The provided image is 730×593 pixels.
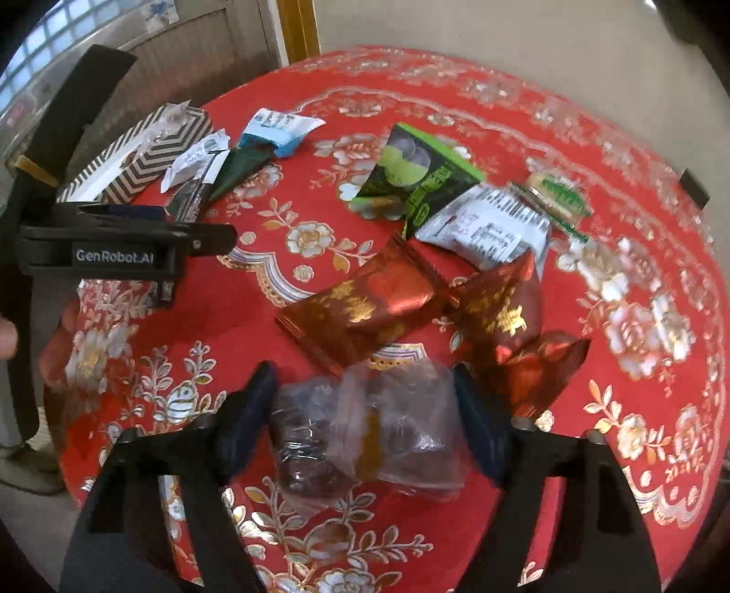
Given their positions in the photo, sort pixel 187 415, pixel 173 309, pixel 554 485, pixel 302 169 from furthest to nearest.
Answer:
pixel 302 169, pixel 173 309, pixel 187 415, pixel 554 485

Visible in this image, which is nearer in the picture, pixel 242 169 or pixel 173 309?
pixel 173 309

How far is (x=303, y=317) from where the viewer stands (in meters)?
0.113

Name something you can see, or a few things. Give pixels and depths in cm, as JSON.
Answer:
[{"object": "green packet", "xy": [411, 177], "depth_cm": 13.8}]

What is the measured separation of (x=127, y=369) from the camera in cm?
13.2

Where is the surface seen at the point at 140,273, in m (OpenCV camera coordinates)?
(-0.092, -0.011, 0.090)

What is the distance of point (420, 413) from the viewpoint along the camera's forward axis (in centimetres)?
8.9

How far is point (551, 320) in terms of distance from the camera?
0.130 meters

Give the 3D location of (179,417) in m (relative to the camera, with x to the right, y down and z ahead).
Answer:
(-0.098, 0.064, 0.119)

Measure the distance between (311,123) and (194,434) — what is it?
0.227 metres

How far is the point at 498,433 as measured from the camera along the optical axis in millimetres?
68

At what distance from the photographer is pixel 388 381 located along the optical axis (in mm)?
101

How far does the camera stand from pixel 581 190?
0.147 metres

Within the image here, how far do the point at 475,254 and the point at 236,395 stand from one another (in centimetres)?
12.8

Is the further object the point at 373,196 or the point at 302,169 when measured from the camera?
the point at 302,169

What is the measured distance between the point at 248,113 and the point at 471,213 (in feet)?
1.031

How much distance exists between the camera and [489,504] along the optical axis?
0.298 ft

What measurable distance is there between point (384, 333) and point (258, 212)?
13.1 centimetres
